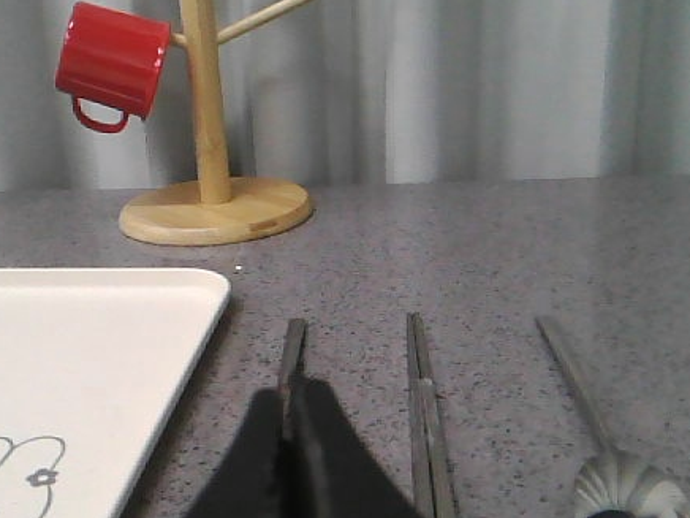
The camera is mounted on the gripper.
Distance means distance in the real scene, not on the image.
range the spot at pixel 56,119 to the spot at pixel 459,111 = 360 mm
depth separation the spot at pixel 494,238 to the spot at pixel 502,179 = 144 mm
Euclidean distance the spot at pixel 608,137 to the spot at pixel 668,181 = 58 mm
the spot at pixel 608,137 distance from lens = 660 mm
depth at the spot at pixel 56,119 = 690 mm
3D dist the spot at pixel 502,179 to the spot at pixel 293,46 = 210 mm
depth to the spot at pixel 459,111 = 661 mm
